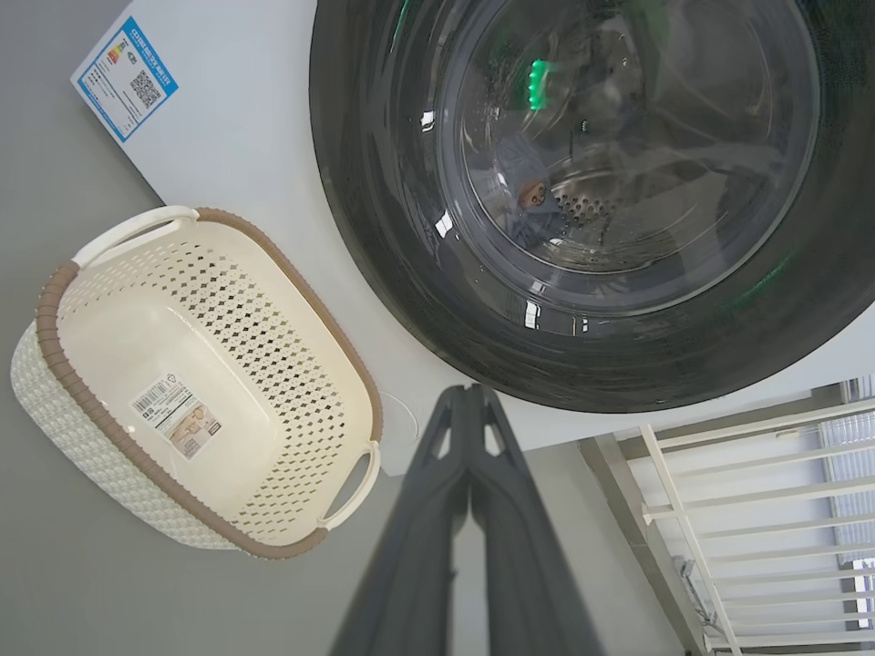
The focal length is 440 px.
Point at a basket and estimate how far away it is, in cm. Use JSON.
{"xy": [191, 381], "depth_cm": 45.3}
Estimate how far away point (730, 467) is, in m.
1.54
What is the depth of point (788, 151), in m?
0.32
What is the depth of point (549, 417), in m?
0.50
